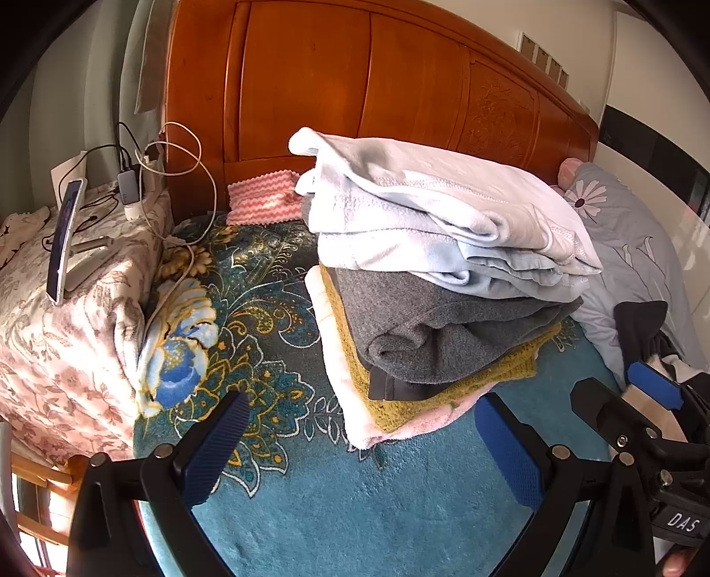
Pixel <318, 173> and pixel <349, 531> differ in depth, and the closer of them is pixel <318, 173>.
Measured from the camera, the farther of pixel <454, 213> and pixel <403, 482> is pixel <403, 482>.
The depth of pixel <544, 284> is 135 millimetres.
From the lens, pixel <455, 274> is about 117 millimetres away.
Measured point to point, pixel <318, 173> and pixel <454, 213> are 65 millimetres apart.
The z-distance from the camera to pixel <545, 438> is 273 millimetres.
